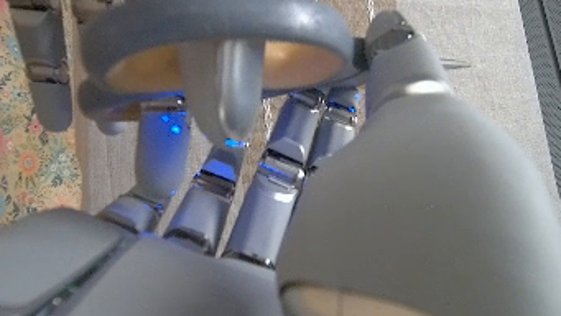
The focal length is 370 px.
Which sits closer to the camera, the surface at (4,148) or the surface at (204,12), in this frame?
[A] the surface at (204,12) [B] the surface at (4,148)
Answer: A
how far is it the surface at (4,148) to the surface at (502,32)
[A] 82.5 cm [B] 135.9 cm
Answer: A
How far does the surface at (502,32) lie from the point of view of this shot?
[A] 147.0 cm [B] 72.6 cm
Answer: B
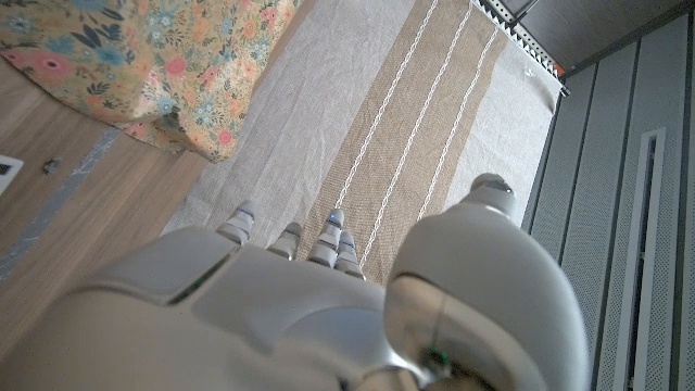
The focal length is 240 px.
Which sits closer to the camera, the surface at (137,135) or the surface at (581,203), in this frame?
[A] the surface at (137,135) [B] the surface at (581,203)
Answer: A
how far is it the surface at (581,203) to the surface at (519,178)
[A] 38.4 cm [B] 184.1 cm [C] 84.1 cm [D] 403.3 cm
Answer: C
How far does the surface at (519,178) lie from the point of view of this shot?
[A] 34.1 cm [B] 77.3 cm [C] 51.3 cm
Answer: B
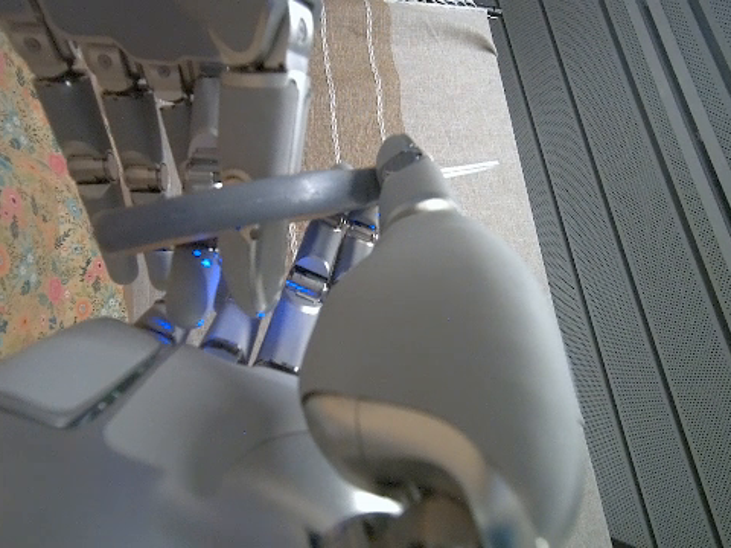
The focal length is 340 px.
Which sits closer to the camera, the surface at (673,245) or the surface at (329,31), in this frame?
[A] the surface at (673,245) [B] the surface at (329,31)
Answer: B
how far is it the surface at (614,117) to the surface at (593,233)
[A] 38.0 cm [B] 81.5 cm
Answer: A
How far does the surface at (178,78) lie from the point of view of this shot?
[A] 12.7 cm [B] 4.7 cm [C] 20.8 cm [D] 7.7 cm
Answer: A
